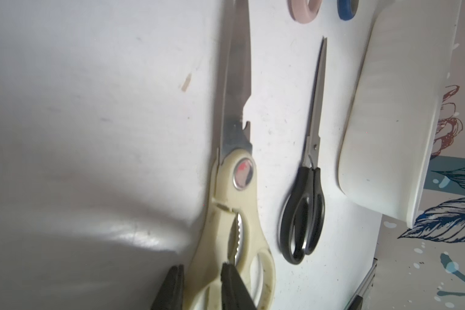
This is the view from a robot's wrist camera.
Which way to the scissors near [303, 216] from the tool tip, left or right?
Right, that's it.
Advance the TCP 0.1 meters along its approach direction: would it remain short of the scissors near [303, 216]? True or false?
False
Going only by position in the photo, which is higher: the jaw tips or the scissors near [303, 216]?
In the photo, the scissors near [303, 216] appears higher than the jaw tips.
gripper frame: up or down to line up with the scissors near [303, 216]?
It's down in the gripper's frame.
